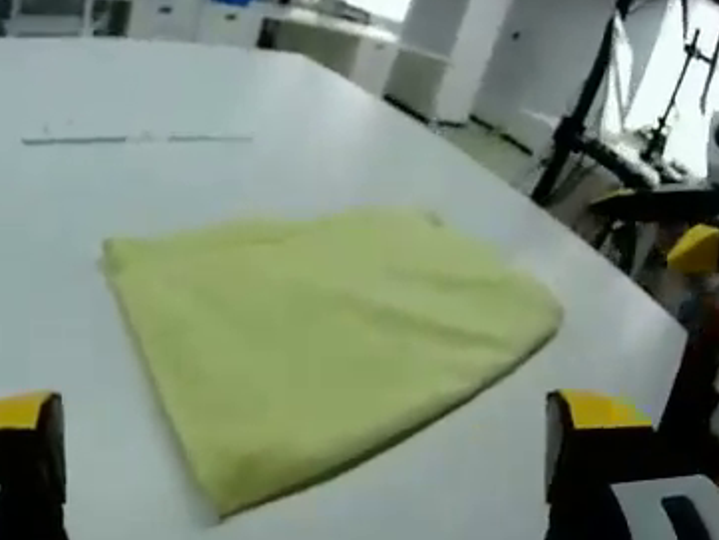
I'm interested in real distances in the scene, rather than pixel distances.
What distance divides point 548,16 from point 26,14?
4924mm

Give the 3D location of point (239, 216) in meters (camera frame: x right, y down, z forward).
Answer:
(-0.109, -0.049, 0.374)

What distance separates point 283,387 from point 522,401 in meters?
0.186

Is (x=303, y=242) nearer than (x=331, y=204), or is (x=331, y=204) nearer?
(x=303, y=242)

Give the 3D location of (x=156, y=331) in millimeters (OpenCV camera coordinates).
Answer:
(-124, 41, 239)

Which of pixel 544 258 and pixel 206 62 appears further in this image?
pixel 206 62

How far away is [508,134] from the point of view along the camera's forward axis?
4.613 m

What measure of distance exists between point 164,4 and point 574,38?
4.164 m

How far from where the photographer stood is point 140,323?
0.239 meters

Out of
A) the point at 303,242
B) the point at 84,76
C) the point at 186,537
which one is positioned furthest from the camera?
the point at 84,76

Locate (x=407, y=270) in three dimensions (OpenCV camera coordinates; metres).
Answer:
(0.045, 0.000, 0.394)

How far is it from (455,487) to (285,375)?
4.99 inches

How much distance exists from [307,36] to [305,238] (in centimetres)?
327.3

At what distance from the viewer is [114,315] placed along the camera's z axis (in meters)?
0.237

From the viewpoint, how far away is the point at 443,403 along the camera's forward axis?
28.0 cm

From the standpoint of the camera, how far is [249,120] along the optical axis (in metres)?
0.573

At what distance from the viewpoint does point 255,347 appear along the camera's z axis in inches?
10.32

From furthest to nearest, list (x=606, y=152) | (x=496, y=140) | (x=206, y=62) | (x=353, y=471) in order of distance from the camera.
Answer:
1. (x=496, y=140)
2. (x=206, y=62)
3. (x=606, y=152)
4. (x=353, y=471)

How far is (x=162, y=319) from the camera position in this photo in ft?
0.814

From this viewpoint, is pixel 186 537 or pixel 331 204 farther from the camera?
pixel 331 204

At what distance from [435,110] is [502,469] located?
14.114 feet

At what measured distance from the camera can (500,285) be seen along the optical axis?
0.429 m

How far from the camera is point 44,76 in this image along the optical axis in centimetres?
48.6
